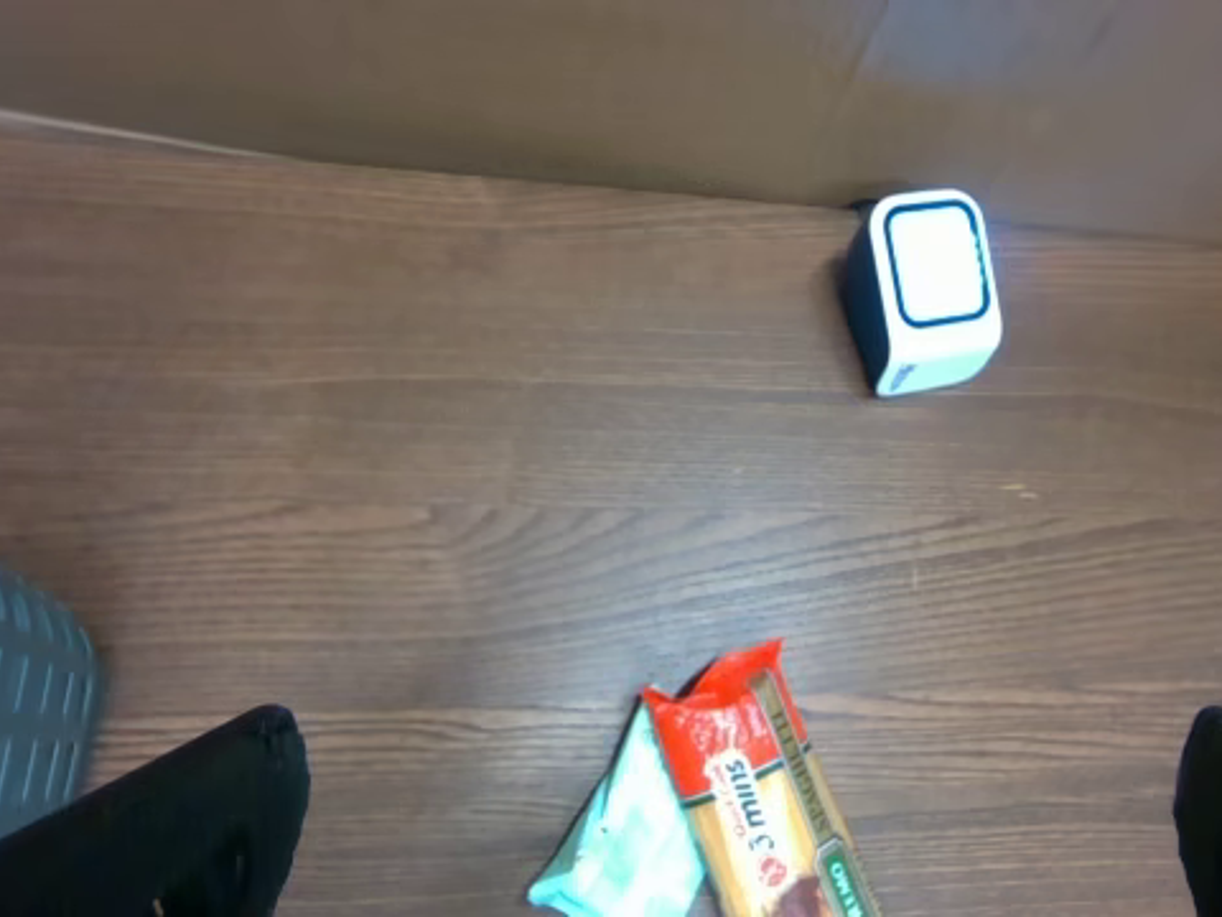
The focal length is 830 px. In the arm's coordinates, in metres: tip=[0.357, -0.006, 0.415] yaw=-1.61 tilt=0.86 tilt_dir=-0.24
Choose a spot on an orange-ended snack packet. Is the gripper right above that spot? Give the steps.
Orange-ended snack packet: at (744, 773)
Spot straight below the gripper: (565, 780)
Offset right in the image ~ 0.100 m
Offset up in the image ~ 0.005 m
Image right, in the arm's axes = (cos(yaw), sin(yaw)) = (cos(-1.61), sin(-1.61)) = (-0.039, -0.999)
Image up, in the arm's axes = (-sin(yaw), cos(yaw)) = (0.999, -0.039)
Move = offset right * image right + offset up * image up = 0.100 * (-0.039, -0.999) + 0.005 * (0.999, -0.039) = (0.001, -0.100) m
Goal = tip + move = (0.357, -0.006) + (0.001, -0.100) = (0.358, -0.106) m
Length of the move = sqrt(0.001**2 + (-0.100)**2) = 0.100 m
Lined up (within 0.02 m)? 0.100 >= 0.02, so no
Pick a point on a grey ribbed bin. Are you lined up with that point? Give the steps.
Grey ribbed bin: at (3, 661)
Spot straight below the gripper: (565, 780)
Offset right in the image ~ -0.241 m
Offset up in the image ~ 0.043 m
Image right, in the arm's axes = (cos(yaw), sin(yaw)) = (cos(-1.61), sin(-1.61)) = (-0.039, -0.999)
Image up, in the arm's axes = (-sin(yaw), cos(yaw)) = (0.999, -0.039)
Move = offset right * image right + offset up * image up = -0.241 * (-0.039, -0.999) + 0.043 * (0.999, -0.039) = (0.052, 0.239) m
Goal = tip + move = (0.357, -0.006) + (0.052, 0.239) = (0.409, 0.233) m
Length of the move = sqrt(0.052**2 + 0.239**2) = 0.245 m
Lined up (within 0.02 m)? 0.245 >= 0.02, so no
